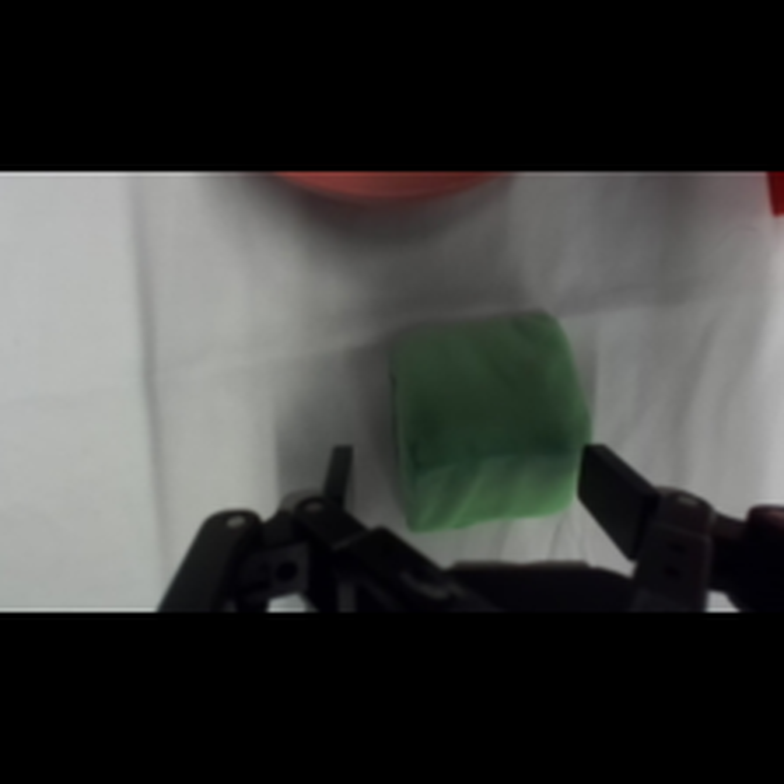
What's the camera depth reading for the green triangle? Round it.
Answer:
approximately 17 cm
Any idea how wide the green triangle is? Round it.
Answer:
approximately 8 cm
